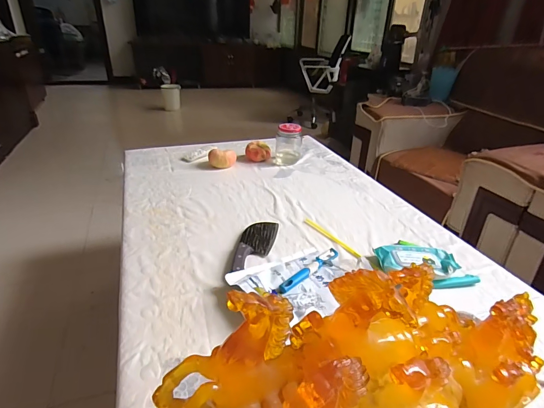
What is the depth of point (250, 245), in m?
0.797
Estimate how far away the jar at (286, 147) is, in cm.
128.8
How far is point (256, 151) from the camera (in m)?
1.268
